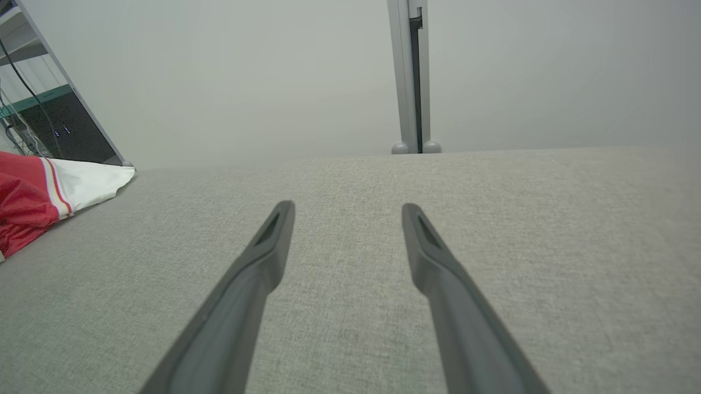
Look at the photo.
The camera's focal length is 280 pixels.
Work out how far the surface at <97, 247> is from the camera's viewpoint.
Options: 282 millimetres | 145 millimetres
282 millimetres

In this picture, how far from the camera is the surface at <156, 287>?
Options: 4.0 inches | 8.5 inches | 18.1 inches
8.5 inches

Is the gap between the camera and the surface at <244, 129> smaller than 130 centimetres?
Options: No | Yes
Yes

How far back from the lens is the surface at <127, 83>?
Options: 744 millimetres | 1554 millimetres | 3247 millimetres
744 millimetres

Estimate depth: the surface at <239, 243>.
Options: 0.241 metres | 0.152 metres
0.241 metres

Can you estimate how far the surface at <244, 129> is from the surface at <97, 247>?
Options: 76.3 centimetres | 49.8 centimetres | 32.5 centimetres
49.8 centimetres

